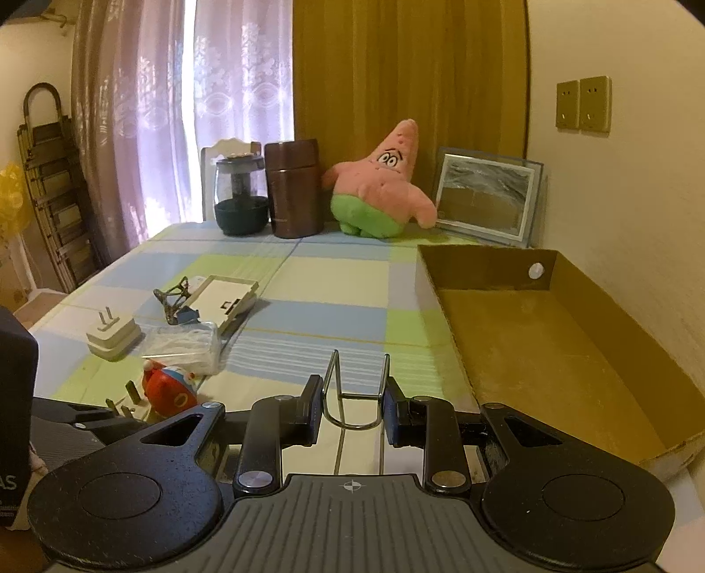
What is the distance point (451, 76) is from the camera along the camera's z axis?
0.531 meters

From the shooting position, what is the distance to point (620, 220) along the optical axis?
0.304 metres

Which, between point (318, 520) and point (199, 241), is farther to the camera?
point (199, 241)

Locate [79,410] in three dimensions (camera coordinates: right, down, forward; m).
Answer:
(-0.175, 0.068, 0.152)

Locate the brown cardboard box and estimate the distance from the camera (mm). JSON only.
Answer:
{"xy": [542, 353], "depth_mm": 308}

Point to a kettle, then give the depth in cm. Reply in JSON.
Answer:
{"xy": [240, 199], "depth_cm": 63.7}

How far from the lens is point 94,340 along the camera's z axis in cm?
30.4

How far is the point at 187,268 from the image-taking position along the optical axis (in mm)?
521

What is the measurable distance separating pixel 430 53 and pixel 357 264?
470mm

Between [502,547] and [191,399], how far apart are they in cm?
26.2

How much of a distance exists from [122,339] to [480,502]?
0.395m

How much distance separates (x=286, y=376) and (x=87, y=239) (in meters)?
2.326

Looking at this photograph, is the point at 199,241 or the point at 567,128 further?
the point at 199,241

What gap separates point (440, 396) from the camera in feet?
0.890

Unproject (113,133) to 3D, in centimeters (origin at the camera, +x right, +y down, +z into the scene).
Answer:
(-140.8, -102.0, 138.8)

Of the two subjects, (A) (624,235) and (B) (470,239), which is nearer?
(A) (624,235)

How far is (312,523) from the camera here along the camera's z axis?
46 millimetres

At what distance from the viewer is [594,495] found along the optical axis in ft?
0.140

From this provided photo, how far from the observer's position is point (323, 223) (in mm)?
662
